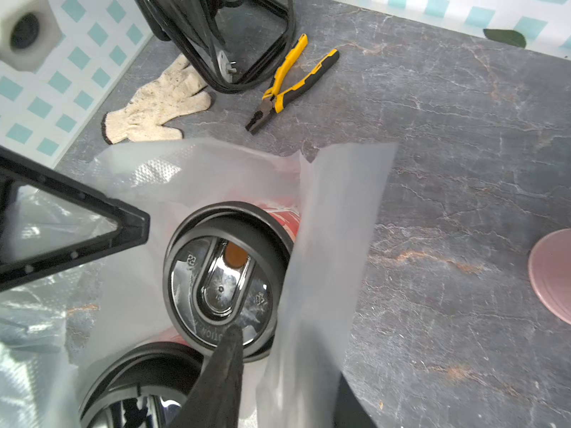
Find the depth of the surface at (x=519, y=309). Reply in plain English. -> Somewhere near 0.259 m.
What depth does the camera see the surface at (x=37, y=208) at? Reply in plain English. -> Around 0.104 m.
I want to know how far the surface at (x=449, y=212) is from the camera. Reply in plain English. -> I'd estimate 0.292 m.
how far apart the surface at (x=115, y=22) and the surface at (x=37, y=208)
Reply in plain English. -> Around 0.589 m, point to point.
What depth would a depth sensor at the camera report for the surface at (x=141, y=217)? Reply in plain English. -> I'd say 0.124 m.
